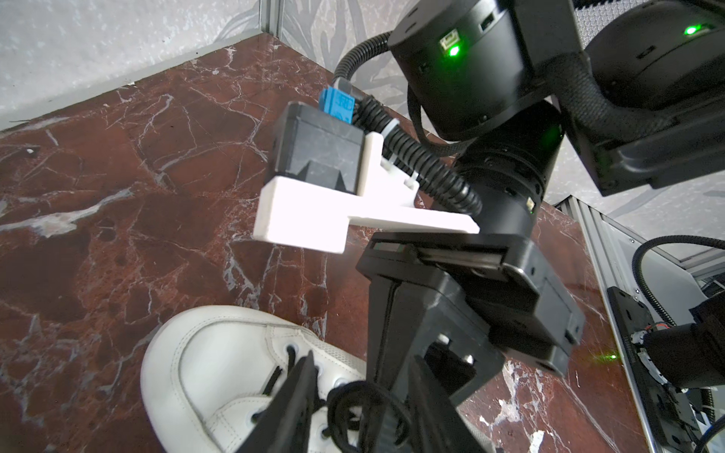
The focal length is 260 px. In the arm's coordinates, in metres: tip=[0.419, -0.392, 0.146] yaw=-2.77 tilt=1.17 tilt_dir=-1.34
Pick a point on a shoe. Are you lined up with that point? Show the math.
Shoe: at (220, 357)
Where the gripper would land if it went straight down: (330, 392)
Gap right in the picture ≈ -0.061 m
Gap up in the picture ≈ 0.020 m
Picture right, in the arm's axes = (cos(yaw), sin(yaw)) = (cos(-2.77), sin(-2.77)) = (-0.932, -0.363)
Picture up, in the arm's axes = (-sin(yaw), cos(yaw)) = (0.363, -0.932)
Move = gap right × picture right + gap up × picture up = -0.061 × (-0.932, -0.363) + 0.020 × (0.363, -0.932) = (0.064, 0.004) m
Goal = tip + move = (0.419, -0.392) + (0.064, 0.004) = (0.483, -0.388) m
Length of the move = √(0.064² + 0.004²) = 0.064 m
Lined up (within 0.02 m)? 0.064 ≥ 0.02, so no
